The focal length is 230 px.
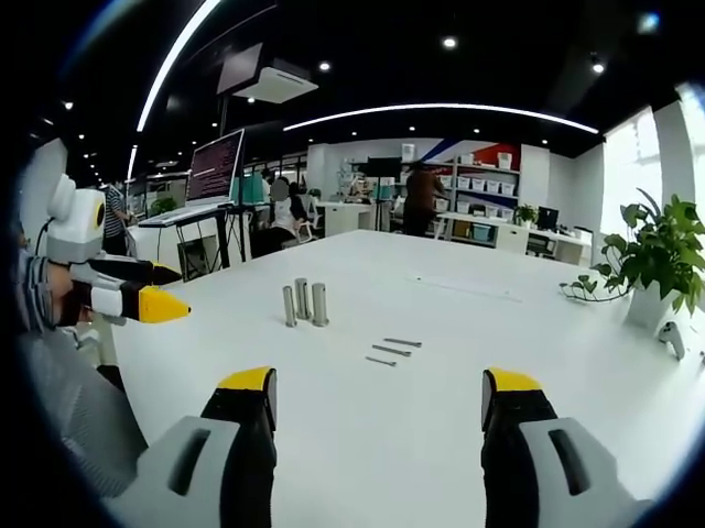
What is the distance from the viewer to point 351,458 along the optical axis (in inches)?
5.73

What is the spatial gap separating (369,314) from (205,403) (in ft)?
0.95

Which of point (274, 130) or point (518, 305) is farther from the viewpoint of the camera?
point (274, 130)

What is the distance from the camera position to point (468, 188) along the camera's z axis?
457.3cm

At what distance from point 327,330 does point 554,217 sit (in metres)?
3.93

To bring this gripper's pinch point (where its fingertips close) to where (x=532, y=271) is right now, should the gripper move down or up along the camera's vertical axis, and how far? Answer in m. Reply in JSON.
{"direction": "up", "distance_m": 0.055}

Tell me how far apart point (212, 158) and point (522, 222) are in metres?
3.44

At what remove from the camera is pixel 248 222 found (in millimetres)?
2048

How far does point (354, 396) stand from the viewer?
0.22 m

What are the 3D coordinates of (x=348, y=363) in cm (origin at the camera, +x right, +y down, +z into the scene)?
(-2.2, 11.6, 26.9)

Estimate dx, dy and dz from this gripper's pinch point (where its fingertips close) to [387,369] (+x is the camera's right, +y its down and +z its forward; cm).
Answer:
(2.1, 5.8, 13.6)

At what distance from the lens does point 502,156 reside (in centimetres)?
410.6

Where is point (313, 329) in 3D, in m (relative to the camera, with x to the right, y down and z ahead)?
(-0.079, 0.090, 0.336)

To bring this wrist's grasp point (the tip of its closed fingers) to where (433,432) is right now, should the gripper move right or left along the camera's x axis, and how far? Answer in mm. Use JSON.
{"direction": "right", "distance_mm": 58}

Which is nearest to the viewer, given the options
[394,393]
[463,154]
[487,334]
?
[394,393]

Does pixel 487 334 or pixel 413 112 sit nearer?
pixel 487 334

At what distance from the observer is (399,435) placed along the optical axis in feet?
0.56

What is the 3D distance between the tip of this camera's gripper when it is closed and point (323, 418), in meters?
0.11

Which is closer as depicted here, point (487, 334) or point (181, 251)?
point (487, 334)

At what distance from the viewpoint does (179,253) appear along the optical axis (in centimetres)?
147.7

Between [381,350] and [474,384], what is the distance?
129 millimetres

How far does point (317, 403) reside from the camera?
8.05 inches

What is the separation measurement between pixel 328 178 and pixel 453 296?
610.1 centimetres

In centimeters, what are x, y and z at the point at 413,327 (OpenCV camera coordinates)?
(7.4, 9.1, 35.4)

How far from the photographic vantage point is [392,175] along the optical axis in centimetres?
380.5

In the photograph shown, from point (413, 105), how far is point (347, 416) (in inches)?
175.32

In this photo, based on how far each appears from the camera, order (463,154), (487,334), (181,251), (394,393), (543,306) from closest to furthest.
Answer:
(394,393), (487,334), (543,306), (181,251), (463,154)
